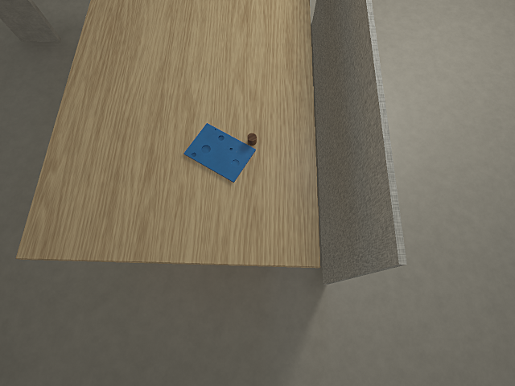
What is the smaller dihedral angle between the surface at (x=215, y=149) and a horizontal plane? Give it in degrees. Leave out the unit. 1
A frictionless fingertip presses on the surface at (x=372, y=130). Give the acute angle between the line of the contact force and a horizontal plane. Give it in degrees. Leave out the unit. 0
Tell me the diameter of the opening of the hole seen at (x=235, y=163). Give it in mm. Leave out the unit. 29
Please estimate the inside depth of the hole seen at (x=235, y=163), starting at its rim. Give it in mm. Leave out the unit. 3
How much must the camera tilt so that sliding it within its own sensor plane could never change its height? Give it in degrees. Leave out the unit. 20
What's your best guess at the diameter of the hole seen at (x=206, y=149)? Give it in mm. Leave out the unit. 34
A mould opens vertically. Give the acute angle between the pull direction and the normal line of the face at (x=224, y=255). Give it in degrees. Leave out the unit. 0
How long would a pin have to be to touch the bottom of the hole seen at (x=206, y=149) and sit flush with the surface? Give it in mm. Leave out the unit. 6
